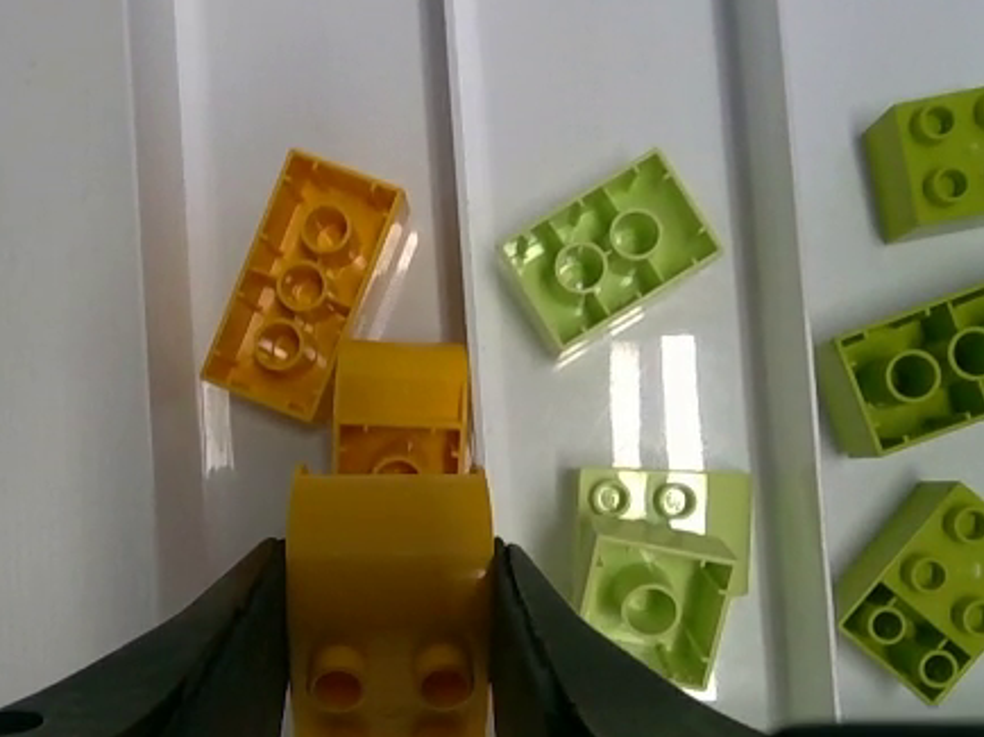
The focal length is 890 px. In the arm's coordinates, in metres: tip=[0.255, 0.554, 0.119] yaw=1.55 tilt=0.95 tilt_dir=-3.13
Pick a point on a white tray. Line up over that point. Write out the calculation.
White tray: pixel (295, 109)
Going straight down, the gripper lands at: (393, 563)
Offset right in the picture ≈ -0.038 m
Offset up in the picture ≈ 0.122 m
Picture right, in the arm's axes = (cos(yaw), sin(yaw)) = (cos(1.55), sin(1.55)) = (0.021, 1.000)
Picture up, in the arm's axes = (-sin(yaw), cos(yaw)) = (-1.000, 0.021)
Move = offset right × picture right + offset up × picture up = -0.038 × (0.021, 1.000) + 0.122 × (-1.000, 0.021) = (-0.123, -0.035) m
Target = tip + move = (0.255, 0.554) + (-0.123, -0.035) = (0.132, 0.519) m
Distance to move = √((-0.123)² + (-0.035)²) = 0.128 m
Lined up already (within 0.02 m)? 0.128 ≥ 0.02, so no
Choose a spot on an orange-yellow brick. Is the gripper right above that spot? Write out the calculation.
Orange-yellow brick: pixel (391, 667)
Going straight down, the gripper lands at: (393, 563)
Offset right in the picture ≈ 0.000 m
Offset up in the picture ≈ -0.015 m
Picture right, in the arm's axes = (cos(yaw), sin(yaw)) = (cos(1.55), sin(1.55)) = (0.021, 1.000)
Picture up, in the arm's axes = (-sin(yaw), cos(yaw)) = (-1.000, 0.021)
Move = offset right × picture right + offset up × picture up = 0.000 × (0.021, 1.000) + (-0.015) × (-1.000, 0.021) = (0.015, 0.000) m
Target = tip + move = (0.255, 0.554) + (0.015, 0.000) = (0.270, 0.554) m
Distance to move = √(0.015² + 0.000²) = 0.015 m
Lined up (within 0.02 m)? 0.015 < 0.02, so yes
